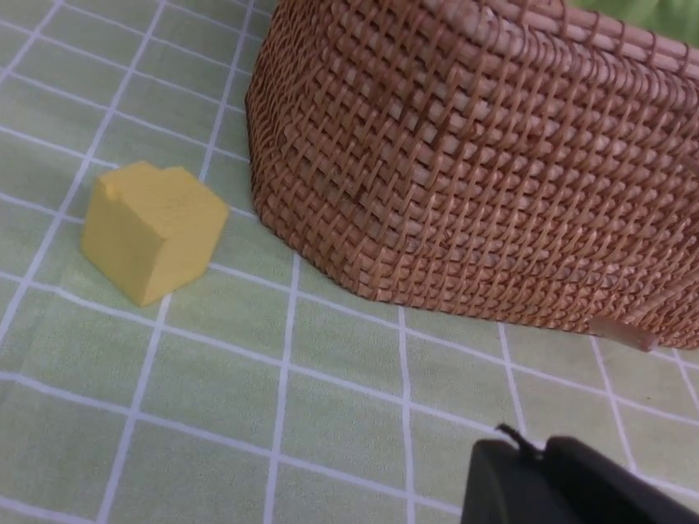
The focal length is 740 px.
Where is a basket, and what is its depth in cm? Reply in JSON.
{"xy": [500, 164], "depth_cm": 26.2}
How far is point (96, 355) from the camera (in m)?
0.247
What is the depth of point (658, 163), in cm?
26.7
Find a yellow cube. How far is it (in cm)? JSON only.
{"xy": [153, 231], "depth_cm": 24.5}
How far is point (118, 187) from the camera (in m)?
0.252
